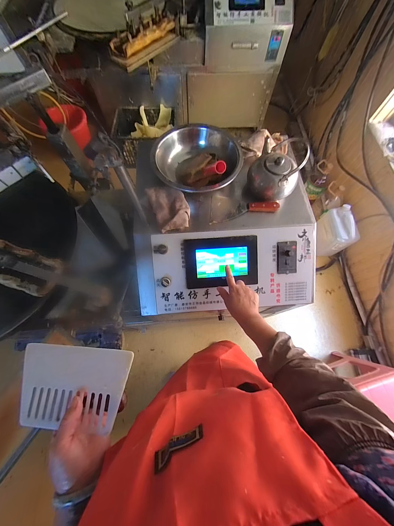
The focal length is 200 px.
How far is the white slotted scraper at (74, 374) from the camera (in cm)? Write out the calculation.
Opposite edges: (21, 387), (125, 387)
Real size ≈ 15.6 cm
Size in pixels = 125 − 21 = 104 px
Depth = focal length × real size ÷ size in pixels = 200 × 15.6 ÷ 104 = 30.0 cm
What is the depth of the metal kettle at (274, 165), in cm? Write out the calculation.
Opposite edges: (250, 195), (308, 142)
Real size ≈ 22.9 cm
Size in pixels = √((308 − 250)² + (195 − 142)²) = 79 px
Depth = focal length × real size ÷ size in pixels = 200 × 22.9 ÷ 79 = 58.0 cm
